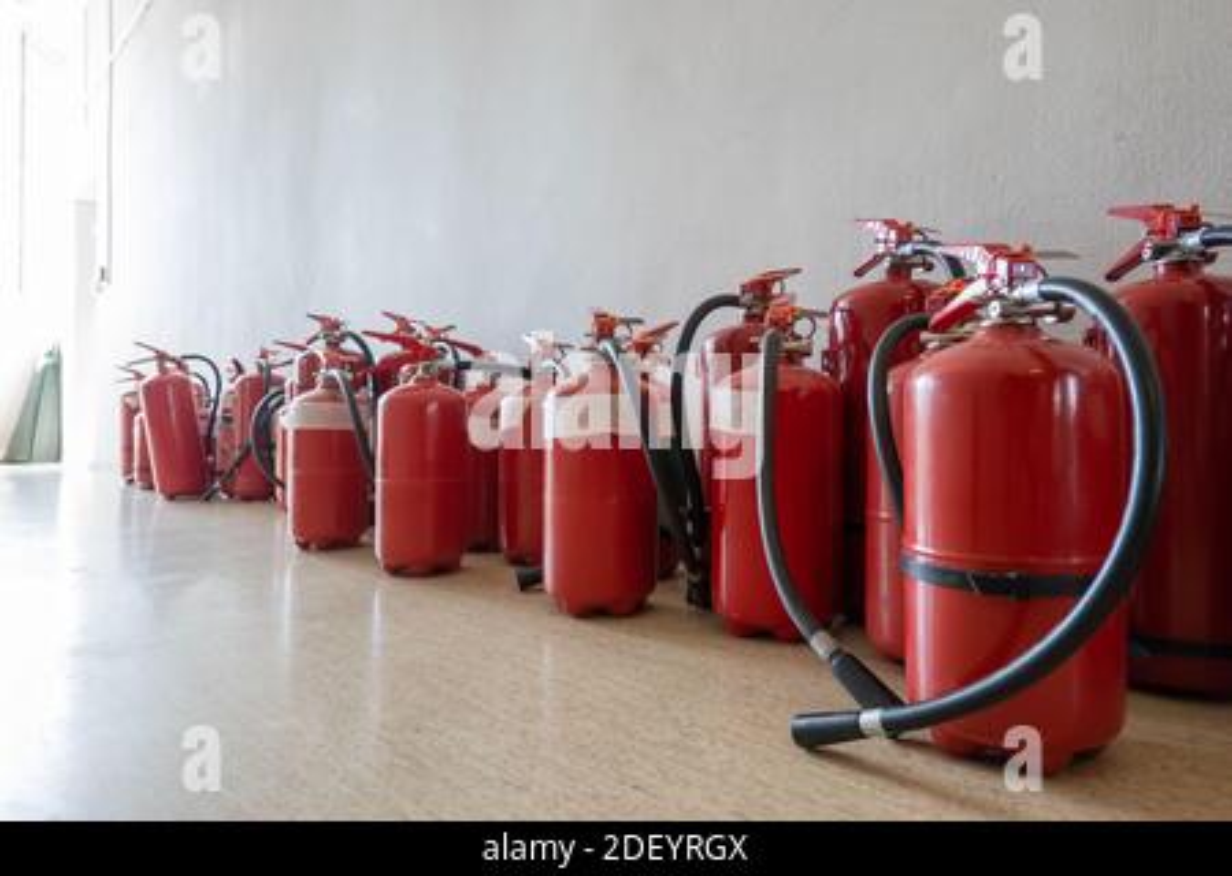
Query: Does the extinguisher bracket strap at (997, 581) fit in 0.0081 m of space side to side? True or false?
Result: false
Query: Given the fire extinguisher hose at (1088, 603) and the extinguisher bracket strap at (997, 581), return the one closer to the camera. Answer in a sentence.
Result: In the comparison between the fire extinguisher hose at (1088, 603) and the extinguisher bracket strap at (997, 581), the closer to the camera is the fire extinguisher hose.
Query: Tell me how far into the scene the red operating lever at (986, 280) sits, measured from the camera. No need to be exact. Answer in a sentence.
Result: The range from the camera to the red operating lever at (986, 280) is 0.98 m.
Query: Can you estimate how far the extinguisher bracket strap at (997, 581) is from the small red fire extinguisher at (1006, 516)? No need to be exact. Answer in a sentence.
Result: The segment joining the small red fire extinguisher at (1006, 516) and the extinguisher bracket strap at (997, 581) has a length of 0.06 m.
